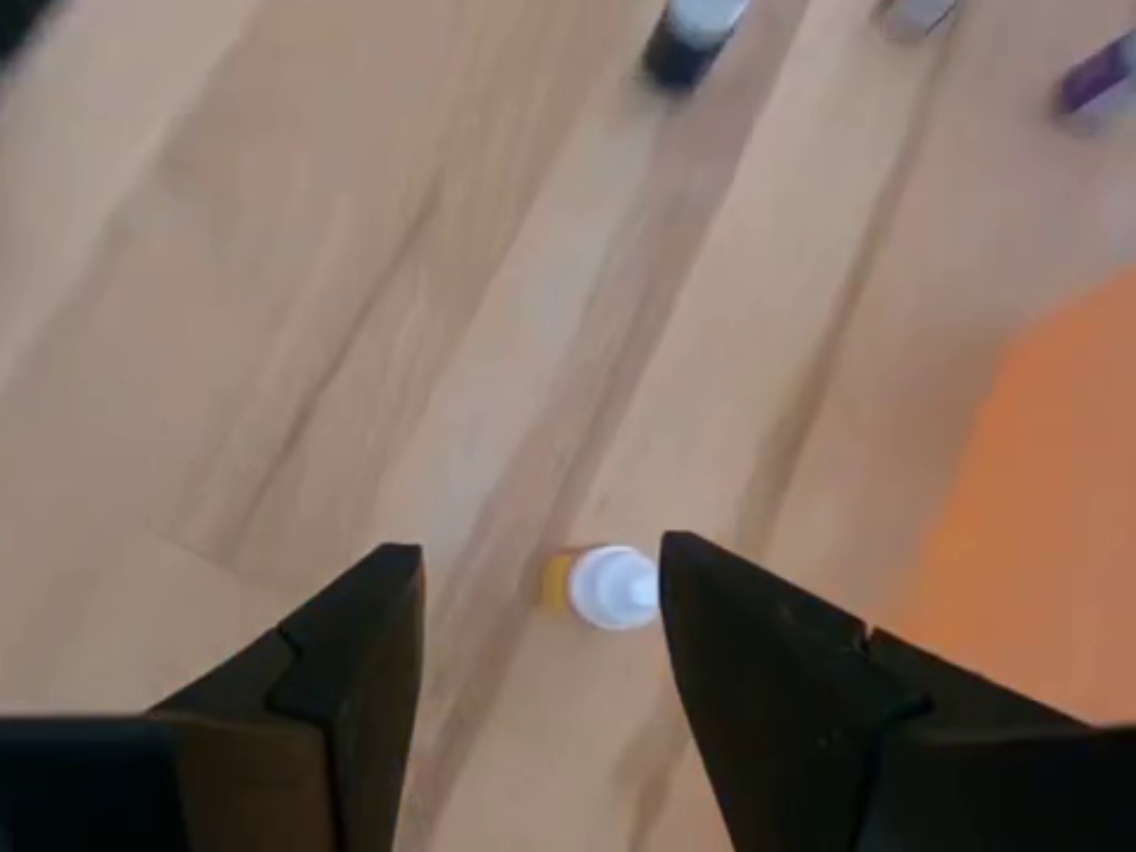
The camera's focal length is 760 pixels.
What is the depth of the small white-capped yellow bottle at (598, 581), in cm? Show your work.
Actual size: about 1.7 cm
Edges: (598, 545), (598, 628)
Size in the image = 628 - 545 = 83 px
Depth = focal length * actual size / size in the image = 760 * 1.7 / 83 = 15.6 cm
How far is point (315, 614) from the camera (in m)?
0.076
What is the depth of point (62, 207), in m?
0.189
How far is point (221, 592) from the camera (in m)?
0.177
